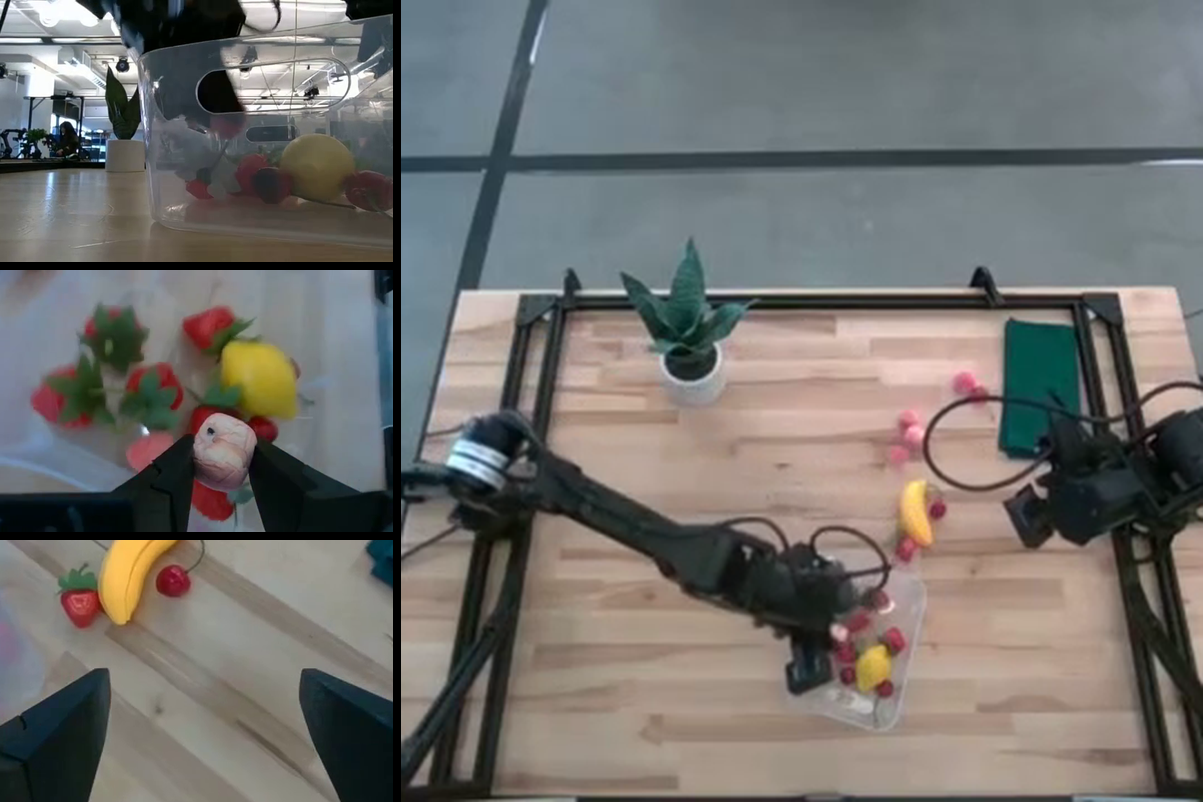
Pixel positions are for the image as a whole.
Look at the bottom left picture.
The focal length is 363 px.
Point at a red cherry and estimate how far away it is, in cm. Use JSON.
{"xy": [173, 581], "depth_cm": 26.9}
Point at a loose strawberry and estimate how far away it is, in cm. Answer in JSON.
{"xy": [80, 603], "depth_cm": 27.5}
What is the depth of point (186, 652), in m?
0.279
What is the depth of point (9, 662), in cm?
28.7
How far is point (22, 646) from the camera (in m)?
0.312
